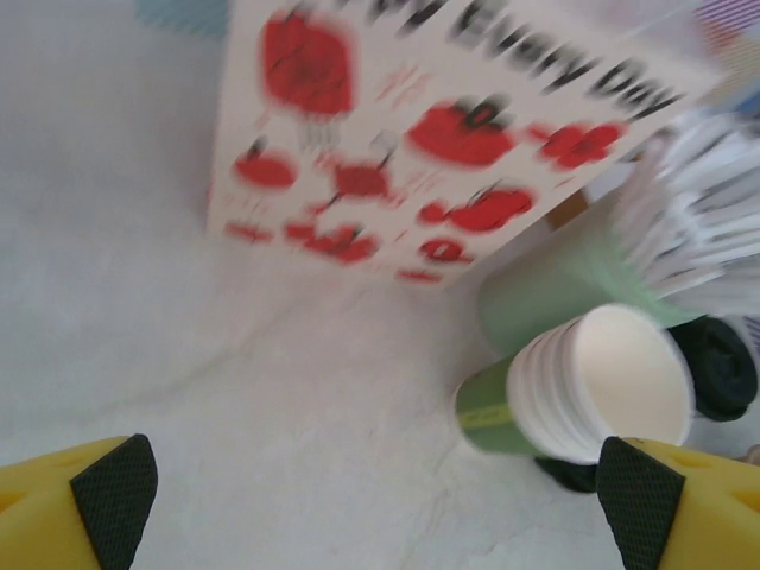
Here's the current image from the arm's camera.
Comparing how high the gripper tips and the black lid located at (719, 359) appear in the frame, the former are lower.
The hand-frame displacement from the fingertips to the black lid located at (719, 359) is 26.5 centimeters right, 13.3 centimeters down and 22.5 centimeters forward.
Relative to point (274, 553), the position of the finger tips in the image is higher.
